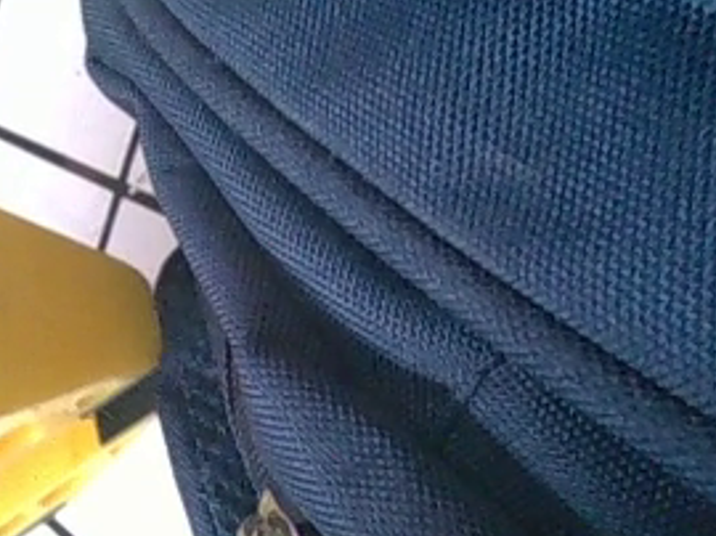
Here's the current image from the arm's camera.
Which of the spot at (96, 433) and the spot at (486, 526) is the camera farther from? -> spot at (96, 433)
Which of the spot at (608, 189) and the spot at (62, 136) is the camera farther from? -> spot at (62, 136)
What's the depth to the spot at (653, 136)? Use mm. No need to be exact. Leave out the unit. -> 80
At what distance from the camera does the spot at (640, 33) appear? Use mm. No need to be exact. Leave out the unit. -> 82
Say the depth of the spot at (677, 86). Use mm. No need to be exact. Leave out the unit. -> 79
